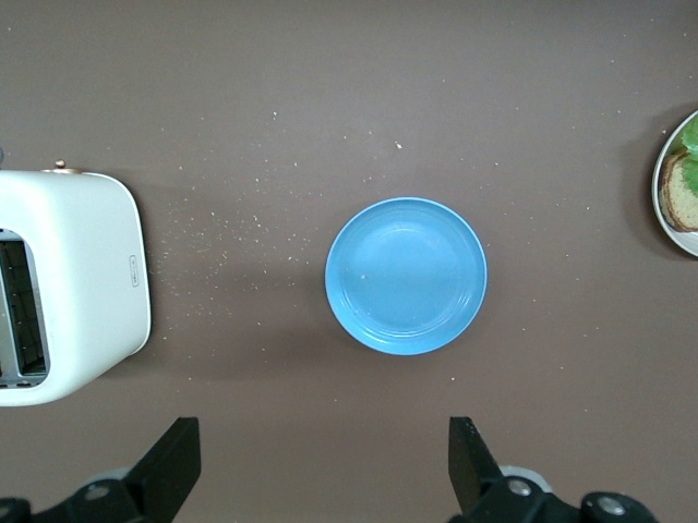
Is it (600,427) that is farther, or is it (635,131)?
(600,427)

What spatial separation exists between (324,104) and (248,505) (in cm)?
55.8

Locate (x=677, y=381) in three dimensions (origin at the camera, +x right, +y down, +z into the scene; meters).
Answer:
(0.442, 0.158, 0.569)

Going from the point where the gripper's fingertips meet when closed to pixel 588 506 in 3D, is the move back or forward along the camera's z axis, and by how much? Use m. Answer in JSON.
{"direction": "back", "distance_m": 0.069}

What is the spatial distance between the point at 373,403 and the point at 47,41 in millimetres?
599

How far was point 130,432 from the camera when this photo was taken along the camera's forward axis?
580 mm

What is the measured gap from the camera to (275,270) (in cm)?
54.1

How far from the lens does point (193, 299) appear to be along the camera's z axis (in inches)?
21.55

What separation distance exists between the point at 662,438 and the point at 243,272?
2.026 feet

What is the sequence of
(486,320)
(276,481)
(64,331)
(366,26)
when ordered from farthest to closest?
(276,481) → (486,320) → (366,26) → (64,331)

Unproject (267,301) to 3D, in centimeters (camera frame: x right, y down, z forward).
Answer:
(-11.0, 4.6, 54.8)

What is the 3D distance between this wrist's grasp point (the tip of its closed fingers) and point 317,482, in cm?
49.6

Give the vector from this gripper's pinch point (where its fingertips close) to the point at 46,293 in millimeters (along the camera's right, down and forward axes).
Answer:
(-266, -37, 213)

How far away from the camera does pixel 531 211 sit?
1.736 feet

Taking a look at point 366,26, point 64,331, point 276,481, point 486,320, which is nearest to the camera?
point 64,331

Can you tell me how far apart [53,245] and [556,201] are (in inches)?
21.60

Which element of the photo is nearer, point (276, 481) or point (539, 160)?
point (539, 160)

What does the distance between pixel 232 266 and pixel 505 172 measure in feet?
1.186

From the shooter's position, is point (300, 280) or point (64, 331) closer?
point (64, 331)

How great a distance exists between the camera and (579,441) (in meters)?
0.584

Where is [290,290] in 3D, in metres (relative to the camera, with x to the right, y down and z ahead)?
(-0.080, 0.031, 0.546)

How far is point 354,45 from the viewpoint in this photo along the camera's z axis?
0.495m

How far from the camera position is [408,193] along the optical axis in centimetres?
52.5

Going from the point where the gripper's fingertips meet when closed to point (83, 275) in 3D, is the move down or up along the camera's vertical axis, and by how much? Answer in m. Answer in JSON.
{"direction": "up", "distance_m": 0.053}

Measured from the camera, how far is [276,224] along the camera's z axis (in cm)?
53.1

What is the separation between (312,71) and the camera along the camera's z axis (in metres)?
0.500

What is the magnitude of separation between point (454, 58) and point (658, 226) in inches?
13.14
